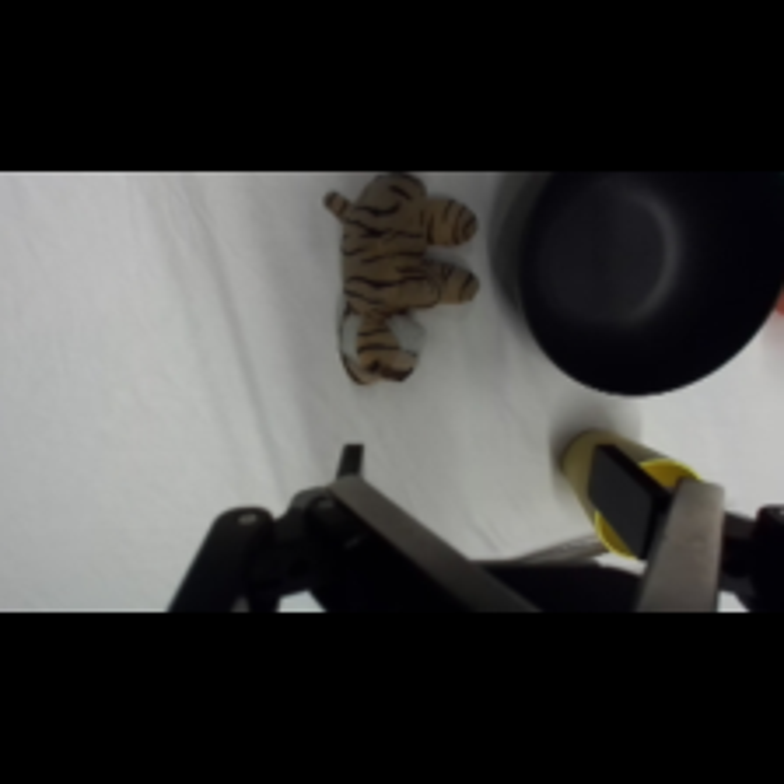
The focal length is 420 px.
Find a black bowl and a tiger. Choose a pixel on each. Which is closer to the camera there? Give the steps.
Black bowl: pixel (638, 281), depth ≈ 32.7 cm
Tiger: pixel (400, 271), depth ≈ 26.0 cm
Depths: 26.0 < 32.7
Closer to the camera: tiger
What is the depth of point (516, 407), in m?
0.354
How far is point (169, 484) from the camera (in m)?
0.363
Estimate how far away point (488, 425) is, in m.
0.358
